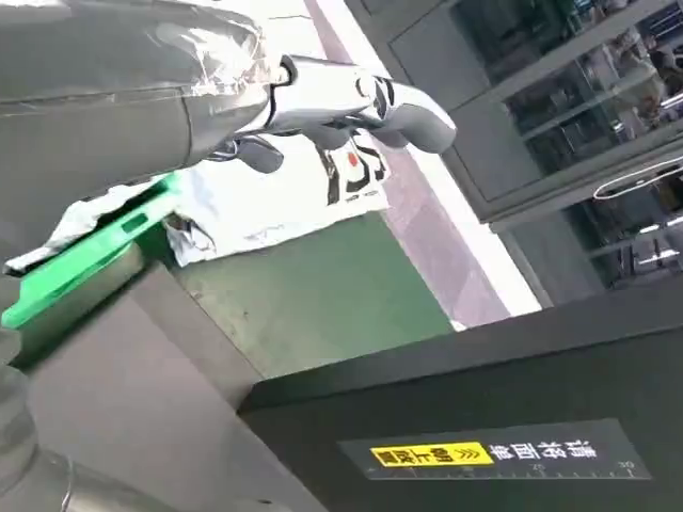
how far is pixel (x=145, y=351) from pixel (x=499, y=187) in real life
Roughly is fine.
approx. 2591 millimetres
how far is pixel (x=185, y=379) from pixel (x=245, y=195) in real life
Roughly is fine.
approx. 186 millimetres
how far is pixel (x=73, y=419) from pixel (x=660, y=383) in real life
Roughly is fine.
approx. 368 millimetres
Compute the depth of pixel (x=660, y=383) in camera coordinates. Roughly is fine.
approx. 219 millimetres
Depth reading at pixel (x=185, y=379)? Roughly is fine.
approx. 398 millimetres
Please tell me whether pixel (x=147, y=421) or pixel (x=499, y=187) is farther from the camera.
pixel (x=499, y=187)
